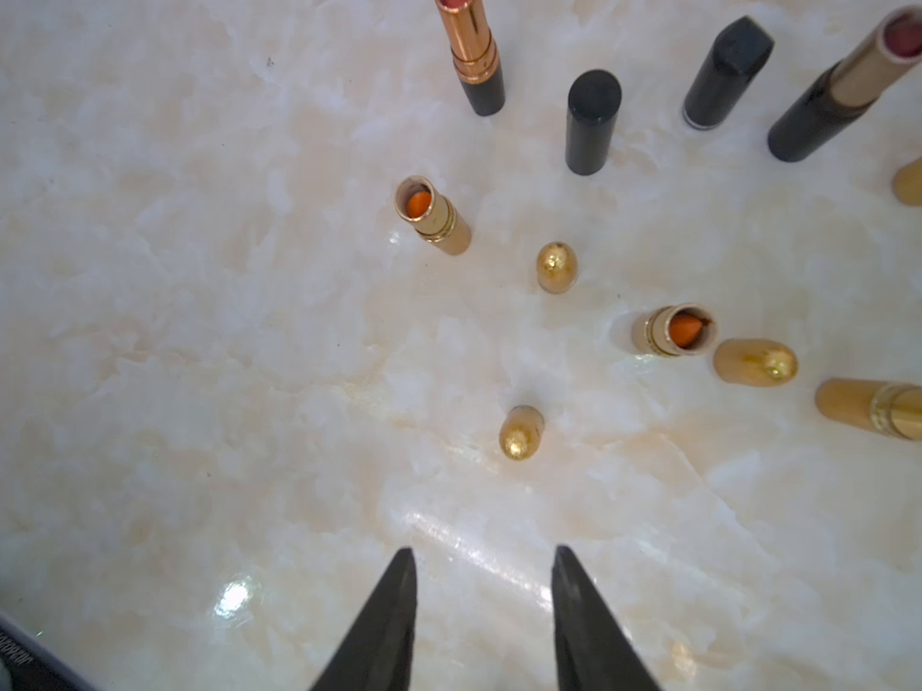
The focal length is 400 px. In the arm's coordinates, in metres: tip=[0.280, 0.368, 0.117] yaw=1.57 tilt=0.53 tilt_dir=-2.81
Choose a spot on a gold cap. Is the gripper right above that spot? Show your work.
Gold cap: at (522, 429)
Where the gripper would land: (525, 467)
Offset right in the picture: about 0.002 m
Offset up in the picture: about 0.022 m
Picture right, in the arm's axes = (cos(yaw), sin(yaw)) = (cos(1.57), sin(1.57)) = (0.001, 1.000)
Picture up, in the arm's axes = (-sin(yaw), cos(yaw)) = (-1.000, 0.001)
Move = offset right * picture right + offset up * picture up = 0.002 * (0.001, 1.000) + 0.022 * (-1.000, 0.001) = (-0.022, 0.002) m
New position = tip + move = (0.280, 0.368) + (-0.022, 0.002) = (0.258, 0.370) m
Length of the move = sqrt((-0.022)^2 + 0.002^2) = 0.022 m
Lined up (within 0.02 m)? 0.022 >= 0.02, so no
